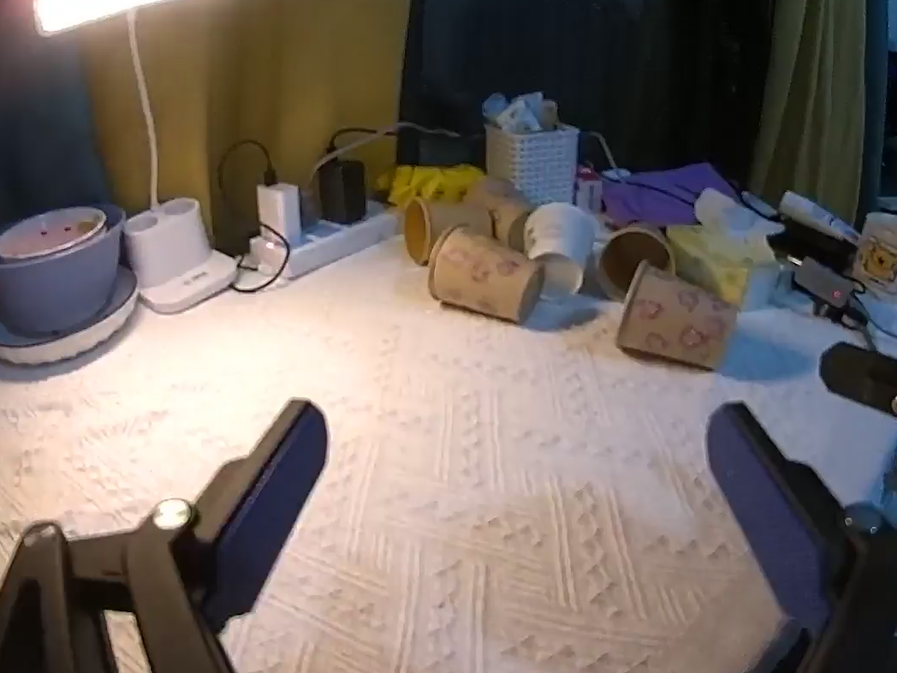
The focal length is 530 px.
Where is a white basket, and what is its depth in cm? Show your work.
Position in the image: (537, 161)
Endpoints: (487, 164), (576, 165)
Span in the image = sqrt((576 - 487)^2 + (165 - 164)^2) = 89 px
True span: about 11.8 cm
Distance = focal length * true span / span in the image = 530 * 11.8 / 89 = 70.3 cm
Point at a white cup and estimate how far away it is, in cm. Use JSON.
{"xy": [561, 230], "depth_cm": 49.3}
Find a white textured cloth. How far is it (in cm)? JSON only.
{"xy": [518, 586], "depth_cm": 21.9}
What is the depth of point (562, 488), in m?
0.282
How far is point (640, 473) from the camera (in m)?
0.294
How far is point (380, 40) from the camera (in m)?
0.544
